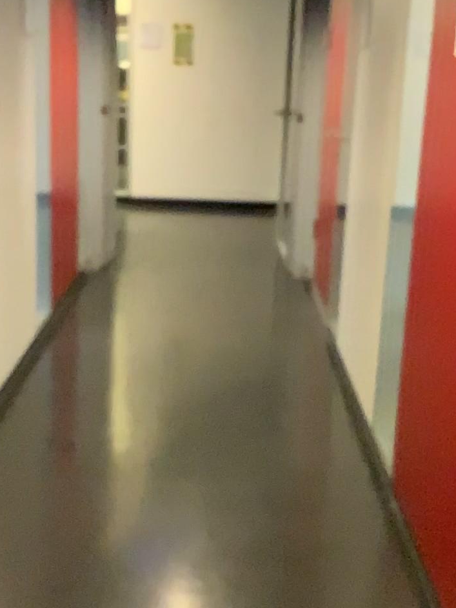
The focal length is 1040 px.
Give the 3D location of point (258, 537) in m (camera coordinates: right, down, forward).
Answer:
(0.10, 0.72, 3.20)

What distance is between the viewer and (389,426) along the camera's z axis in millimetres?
3912

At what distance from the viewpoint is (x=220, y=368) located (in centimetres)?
490

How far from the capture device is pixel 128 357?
4.95m

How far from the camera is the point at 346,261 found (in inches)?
189

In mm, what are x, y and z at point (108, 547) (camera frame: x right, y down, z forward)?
(-356, 726, 3100)

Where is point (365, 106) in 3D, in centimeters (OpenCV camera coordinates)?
(60, -87, 463)

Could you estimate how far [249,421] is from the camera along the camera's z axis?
4238mm

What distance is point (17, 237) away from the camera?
4.46 meters

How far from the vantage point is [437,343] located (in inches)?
117

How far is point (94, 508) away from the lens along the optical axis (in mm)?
3368

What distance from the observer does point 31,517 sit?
328 centimetres
